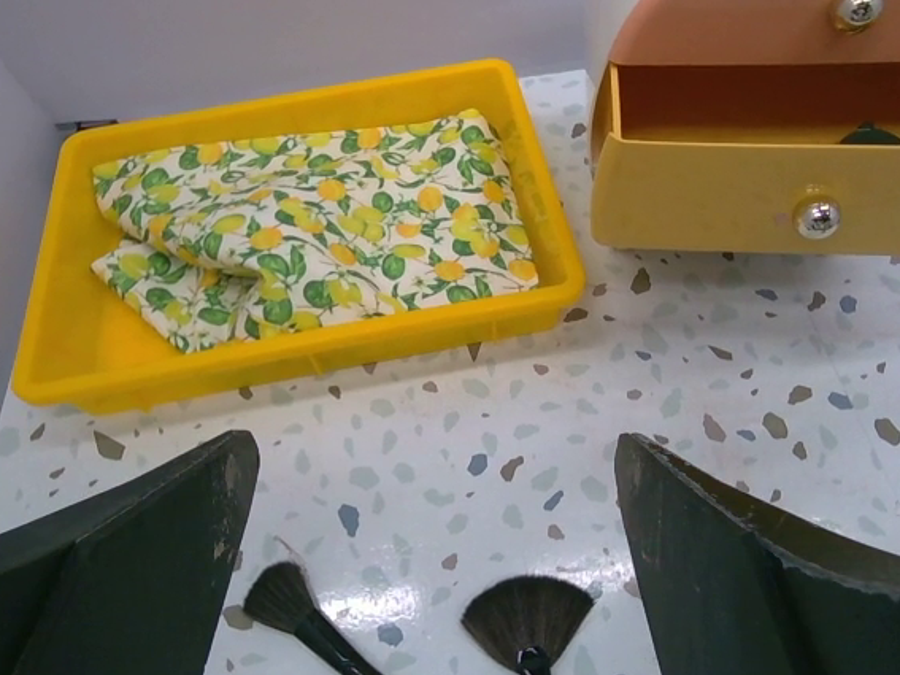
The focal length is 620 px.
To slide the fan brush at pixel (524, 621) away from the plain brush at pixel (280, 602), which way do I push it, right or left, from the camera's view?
right

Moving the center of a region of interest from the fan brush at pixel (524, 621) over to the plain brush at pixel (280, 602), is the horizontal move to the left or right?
left

